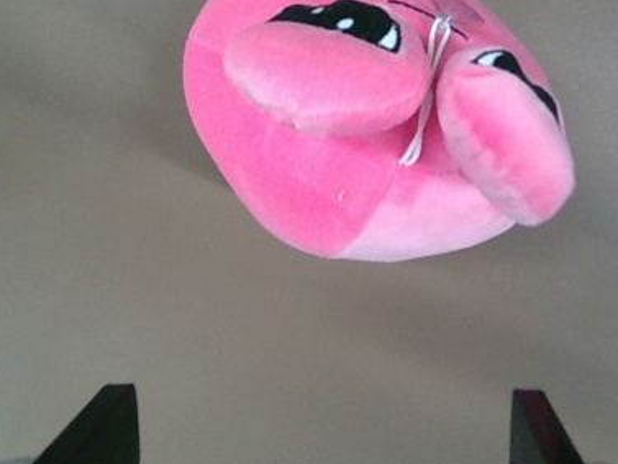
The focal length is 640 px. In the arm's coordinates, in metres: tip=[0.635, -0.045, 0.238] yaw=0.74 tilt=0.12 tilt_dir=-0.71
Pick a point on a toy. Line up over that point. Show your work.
Toy: pixel (371, 112)
Where the gripper would land: (340, 260)
Gap right in the picture ≈ 0.012 m
Gap up in the picture ≈ 0.071 m
Picture right, in the arm's axes = (cos(yaw), sin(yaw)) = (cos(0.74), sin(0.74)) = (0.738, 0.674)
Picture up, in the arm's axes = (-sin(yaw), cos(yaw)) = (-0.674, 0.738)
Move = gap right * picture right + gap up * picture up = 0.012 * (0.738, 0.674) + 0.071 * (-0.674, 0.738) = (-0.039, 0.060) m
Goal = tip + move = (0.635, -0.045) + (-0.039, 0.060) = (0.596, 0.015) m
Length of the move = sqrt((-0.039)^2 + 0.060^2) = 0.072 m
Lined up before the move (within 0.02 m)? 0.072 >= 0.02, so no
